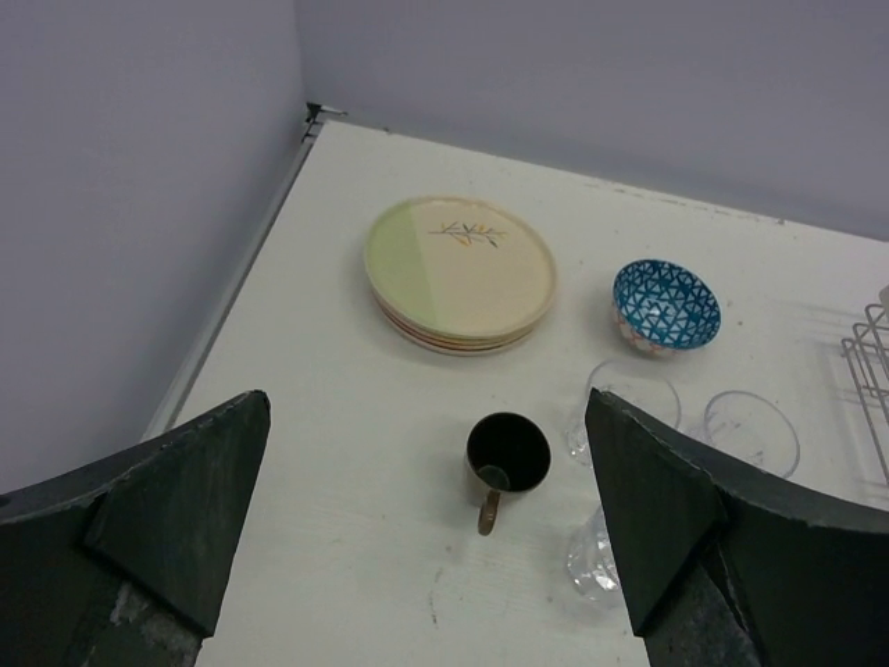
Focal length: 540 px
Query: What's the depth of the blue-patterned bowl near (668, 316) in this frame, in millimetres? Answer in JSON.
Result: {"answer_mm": 611}
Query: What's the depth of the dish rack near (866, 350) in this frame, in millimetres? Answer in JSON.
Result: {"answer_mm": 644}
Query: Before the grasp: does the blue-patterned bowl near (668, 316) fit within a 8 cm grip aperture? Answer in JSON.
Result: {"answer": false}
